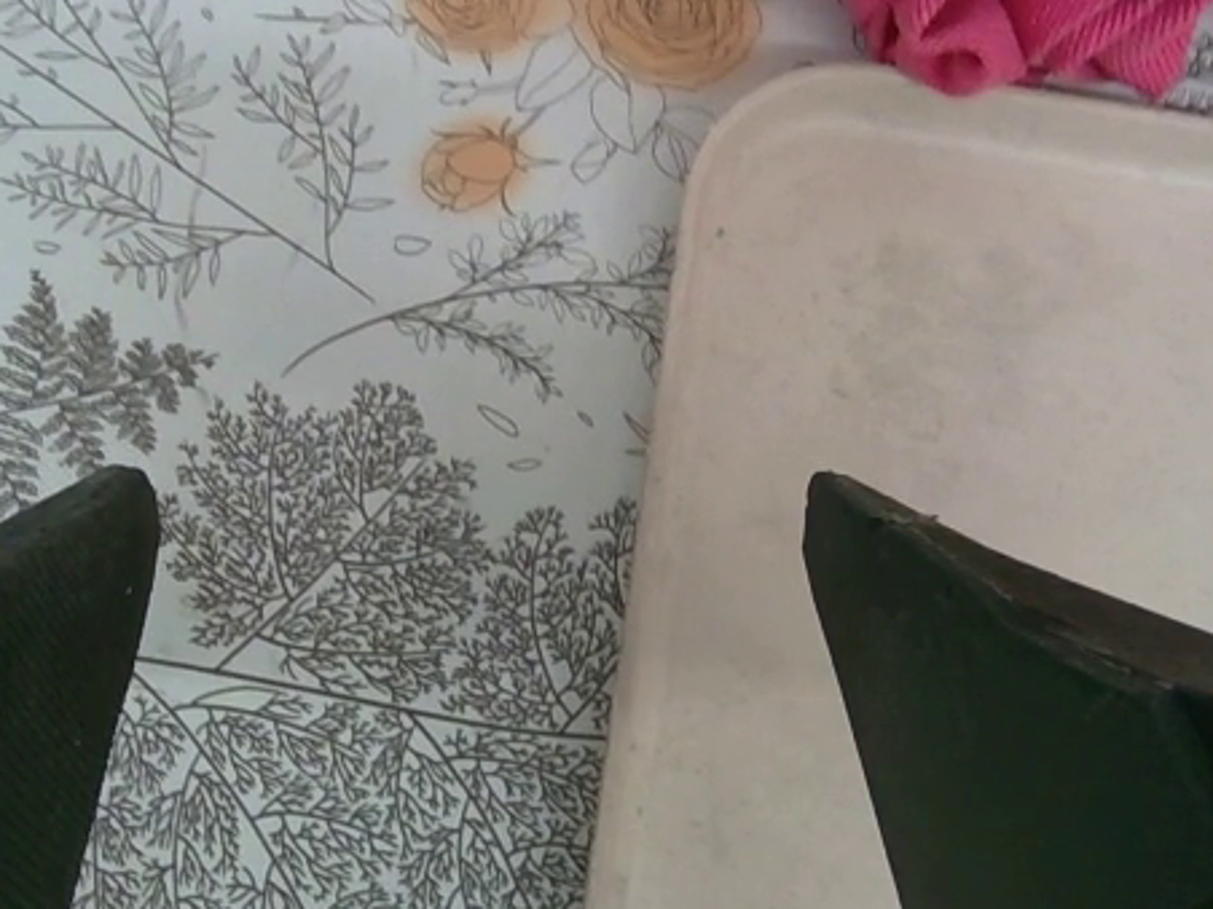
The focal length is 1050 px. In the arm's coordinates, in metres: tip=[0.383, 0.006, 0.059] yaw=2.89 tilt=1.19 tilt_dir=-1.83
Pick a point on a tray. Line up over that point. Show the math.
Tray: at (1042, 315)
Where the gripper would land: (470, 539)
Gap right in the image ~ 0.111 m
Gap up in the image ~ 0.043 m
Image right, in the arm's axes = (cos(yaw), sin(yaw)) = (cos(2.89), sin(2.89)) = (-0.969, 0.249)
Image up, in the arm's axes = (-sin(yaw), cos(yaw)) = (-0.249, -0.969)
Move = gap right * image right + gap up * image up = 0.111 * (-0.969, 0.249) + 0.043 * (-0.249, -0.969) = (-0.118, -0.014) m
New position = tip + move = (0.383, 0.006) + (-0.118, -0.014) = (0.265, -0.008) m
Distance to move = sqrt((-0.118)**2 + (-0.014)**2) = 0.119 m
Lined up to begin with (within 0.02 m)? 0.119 >= 0.02, so no
